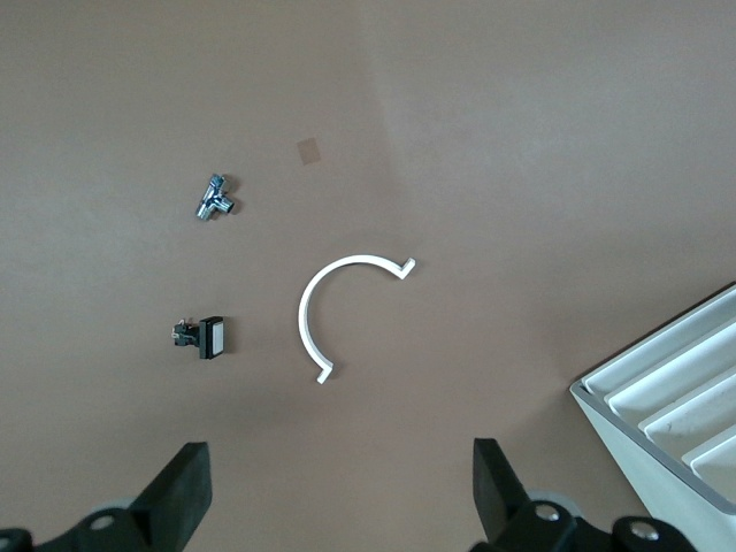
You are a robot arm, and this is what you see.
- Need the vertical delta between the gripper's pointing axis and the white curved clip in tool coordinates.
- Up: 54mm
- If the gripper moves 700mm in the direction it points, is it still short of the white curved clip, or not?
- No
